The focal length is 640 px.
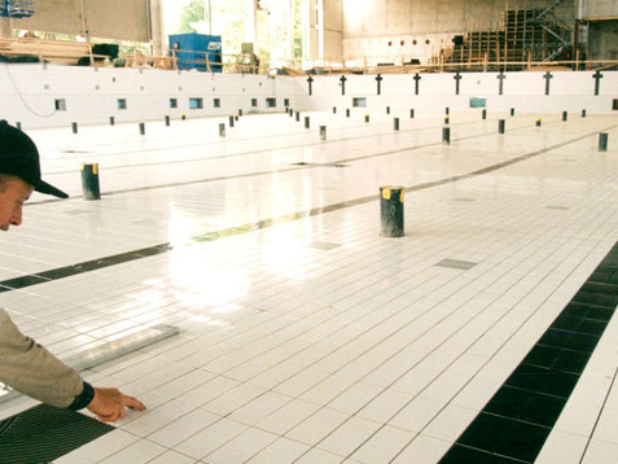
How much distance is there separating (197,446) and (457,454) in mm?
1061

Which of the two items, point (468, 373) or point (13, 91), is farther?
point (13, 91)

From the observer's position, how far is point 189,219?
7271mm

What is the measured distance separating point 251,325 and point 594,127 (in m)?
20.1

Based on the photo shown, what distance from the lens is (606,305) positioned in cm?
418

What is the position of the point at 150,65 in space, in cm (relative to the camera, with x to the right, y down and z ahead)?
(-677, -719, 2875)

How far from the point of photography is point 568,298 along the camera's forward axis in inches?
171

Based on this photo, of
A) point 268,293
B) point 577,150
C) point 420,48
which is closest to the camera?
point 268,293

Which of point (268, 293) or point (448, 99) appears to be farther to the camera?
point (448, 99)

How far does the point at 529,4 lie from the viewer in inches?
1486

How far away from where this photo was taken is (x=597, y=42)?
3090 centimetres

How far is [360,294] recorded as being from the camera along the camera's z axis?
4492mm

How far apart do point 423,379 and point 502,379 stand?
402 mm

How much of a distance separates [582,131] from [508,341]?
17758mm

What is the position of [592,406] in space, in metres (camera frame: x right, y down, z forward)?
(1.31, 0.81, 2.83)

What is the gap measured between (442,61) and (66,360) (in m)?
35.3

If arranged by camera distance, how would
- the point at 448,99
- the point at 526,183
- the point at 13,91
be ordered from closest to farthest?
1. the point at 526,183
2. the point at 13,91
3. the point at 448,99

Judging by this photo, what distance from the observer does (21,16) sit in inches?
954

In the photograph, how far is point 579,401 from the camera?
2.89 m

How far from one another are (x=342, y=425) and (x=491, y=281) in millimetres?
2384

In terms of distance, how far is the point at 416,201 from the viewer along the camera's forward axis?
8.16 metres

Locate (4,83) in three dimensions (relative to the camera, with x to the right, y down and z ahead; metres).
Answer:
(-9.46, -4.62, 21.18)

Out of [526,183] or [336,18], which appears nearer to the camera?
[526,183]
